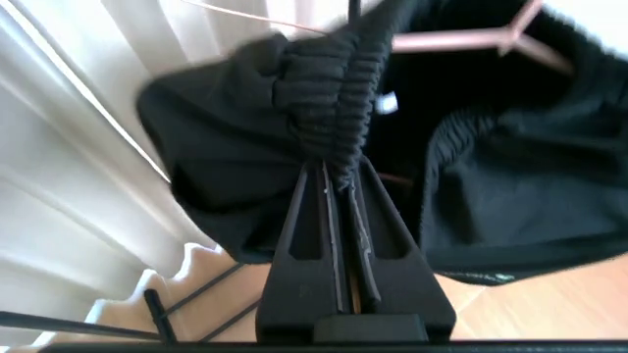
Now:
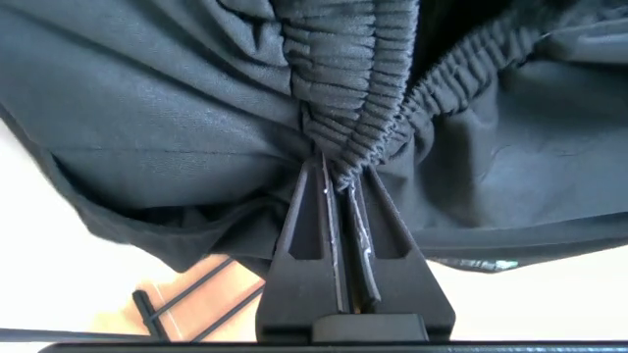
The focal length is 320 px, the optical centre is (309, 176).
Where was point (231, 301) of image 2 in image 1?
[239, 304]
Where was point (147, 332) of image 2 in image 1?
[156, 331]
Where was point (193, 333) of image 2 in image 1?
[201, 334]
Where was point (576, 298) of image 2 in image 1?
[578, 318]
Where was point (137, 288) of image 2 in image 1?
[149, 287]
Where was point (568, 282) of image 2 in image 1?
[571, 302]
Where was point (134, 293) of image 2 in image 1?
[146, 292]
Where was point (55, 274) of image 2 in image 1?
[74, 269]
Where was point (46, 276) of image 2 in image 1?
[66, 271]
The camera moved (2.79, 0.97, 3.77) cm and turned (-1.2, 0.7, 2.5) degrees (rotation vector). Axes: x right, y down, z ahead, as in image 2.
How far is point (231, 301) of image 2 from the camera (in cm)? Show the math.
Same point in image 1: (239, 304)
Lens distortion: small
With the camera's turn undone = (239, 304) rotated by (1.2, -0.7, -2.5) degrees = (241, 300)
Disparity in x = 241 - 231 = 10 px
Pixels from centre = 241 - 309 = -68 px
Depth = (focal length * move right - pixels from centre * move ahead) / disparity = (320 * 2.79 - (-68) * 3.77) / 10 = (892.8 - (-256.36)) / 10 = 1149.16 / 10 = 114.9 cm
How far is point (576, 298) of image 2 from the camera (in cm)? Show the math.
Same point in image 1: (578, 318)
Lens distortion: small
With the camera's turn undone = (578, 318) rotated by (1.2, -0.7, -2.5) degrees = (575, 297)
Disparity in x = 575 - 576 = -1 px, too small to triangulate
Depth ~ 102.9 cm
